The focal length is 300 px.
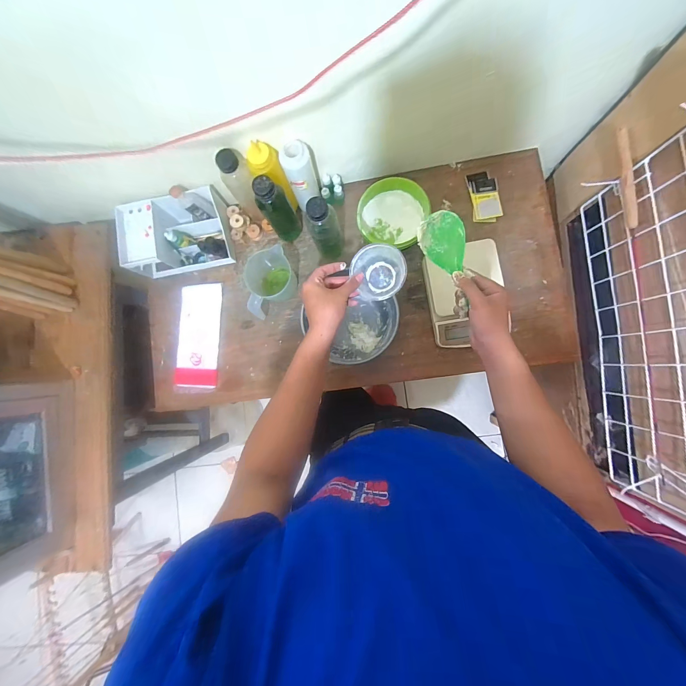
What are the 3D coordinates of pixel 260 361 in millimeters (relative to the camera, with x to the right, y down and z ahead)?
(-202, 46, 728)

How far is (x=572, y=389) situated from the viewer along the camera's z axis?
2.465 ft

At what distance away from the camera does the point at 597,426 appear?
691 millimetres

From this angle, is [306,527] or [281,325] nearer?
[306,527]

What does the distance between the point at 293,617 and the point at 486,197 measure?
31.04 inches

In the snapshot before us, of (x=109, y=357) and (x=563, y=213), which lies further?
(x=563, y=213)

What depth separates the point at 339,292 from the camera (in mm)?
508

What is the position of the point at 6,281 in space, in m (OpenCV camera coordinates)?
(-0.638, -0.116, 0.562)

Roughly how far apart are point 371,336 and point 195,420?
2.671 feet

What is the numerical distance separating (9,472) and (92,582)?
3.606 ft

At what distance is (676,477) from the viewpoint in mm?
497

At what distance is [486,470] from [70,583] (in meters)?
1.704

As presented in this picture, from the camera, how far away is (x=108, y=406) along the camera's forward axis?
0.671m

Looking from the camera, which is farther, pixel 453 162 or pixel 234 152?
pixel 453 162

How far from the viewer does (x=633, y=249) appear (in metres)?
0.547

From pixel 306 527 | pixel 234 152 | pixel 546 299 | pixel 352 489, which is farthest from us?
pixel 546 299

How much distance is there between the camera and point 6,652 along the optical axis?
1.052 metres

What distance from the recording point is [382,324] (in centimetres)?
69.2

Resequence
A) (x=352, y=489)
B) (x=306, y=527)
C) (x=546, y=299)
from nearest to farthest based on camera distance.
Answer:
(x=306, y=527) → (x=352, y=489) → (x=546, y=299)

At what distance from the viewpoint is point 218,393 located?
28.82 inches

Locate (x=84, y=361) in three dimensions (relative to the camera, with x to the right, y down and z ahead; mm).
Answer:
(-586, 42, 672)

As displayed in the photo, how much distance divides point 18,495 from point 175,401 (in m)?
0.311

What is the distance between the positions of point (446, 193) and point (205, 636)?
0.811 metres
